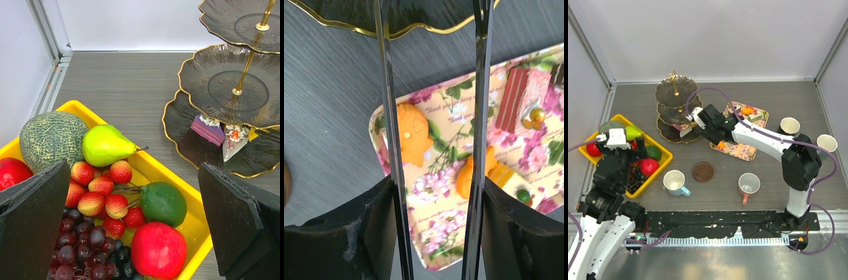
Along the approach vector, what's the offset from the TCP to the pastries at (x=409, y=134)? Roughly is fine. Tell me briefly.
Roughly 7 centimeters.
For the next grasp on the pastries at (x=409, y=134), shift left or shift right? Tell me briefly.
Should be left.
